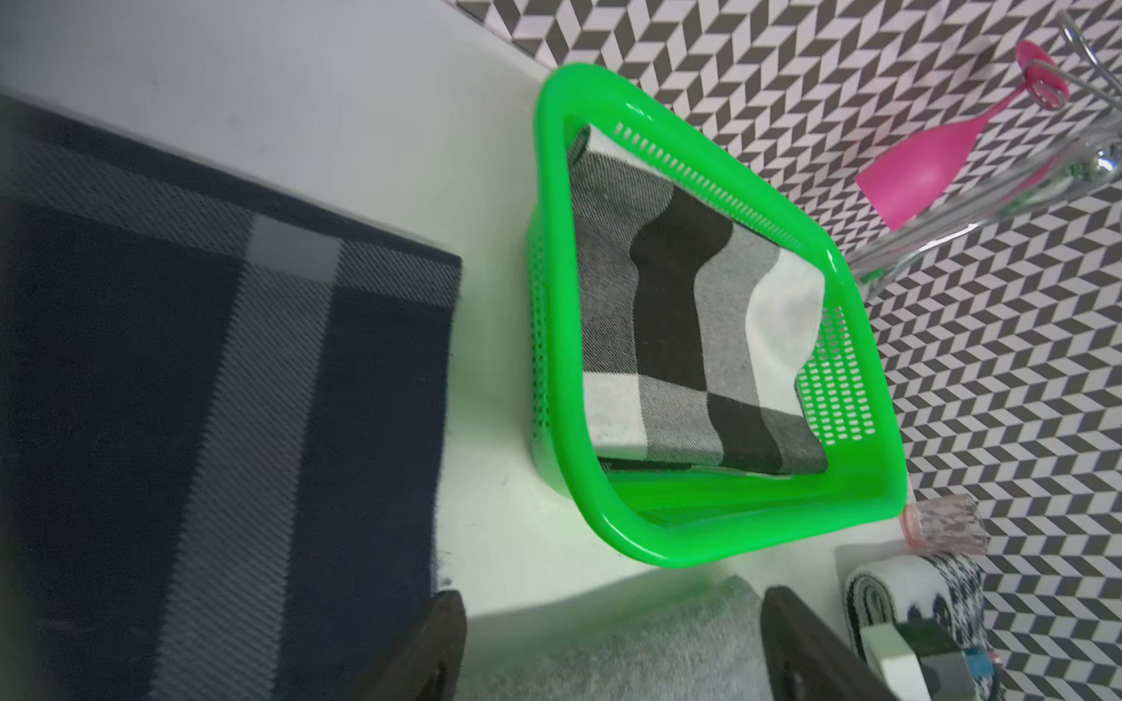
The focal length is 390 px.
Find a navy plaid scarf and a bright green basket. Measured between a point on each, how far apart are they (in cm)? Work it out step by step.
Navy plaid scarf: at (182, 394), depth ~ 15.7 cm
Bright green basket: at (668, 547), depth ~ 17.1 cm
Gap in the image plane ~ 20.8 cm
Depth gap = 17.1 - 15.7 = 1.4 cm
Total distance = sqrt(gap in the image plane**2 + depth gap**2) = sqrt(20.8**2 + 1.4**2) = 20.8 cm
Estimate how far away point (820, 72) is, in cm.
43.2
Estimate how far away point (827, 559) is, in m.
0.430
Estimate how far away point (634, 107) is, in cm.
25.5
